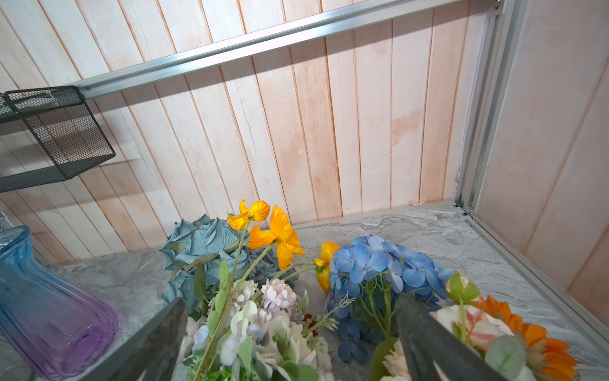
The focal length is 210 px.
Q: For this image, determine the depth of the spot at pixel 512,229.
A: 41.1 cm.
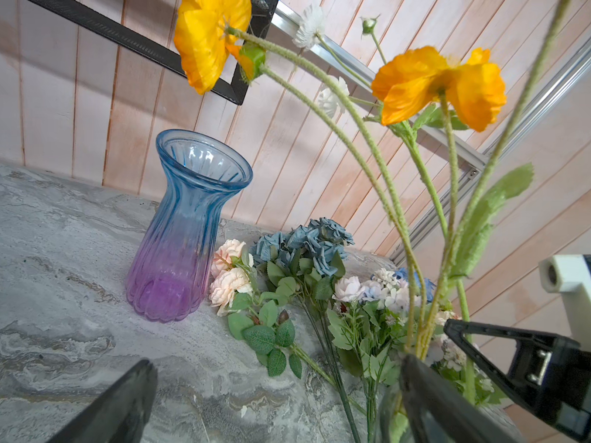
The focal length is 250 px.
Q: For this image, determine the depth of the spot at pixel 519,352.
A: 24.2 cm.
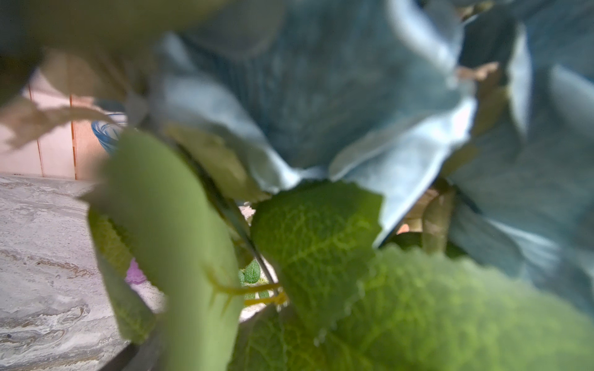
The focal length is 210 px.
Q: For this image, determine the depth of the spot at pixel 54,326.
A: 25.2 cm.
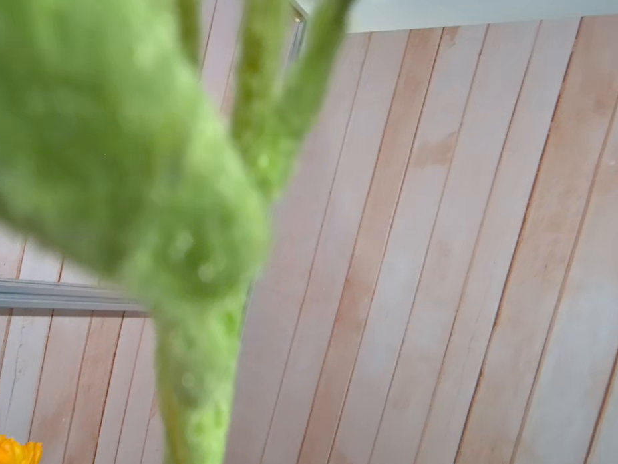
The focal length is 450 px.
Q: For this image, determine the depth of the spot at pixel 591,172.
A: 76.5 cm.
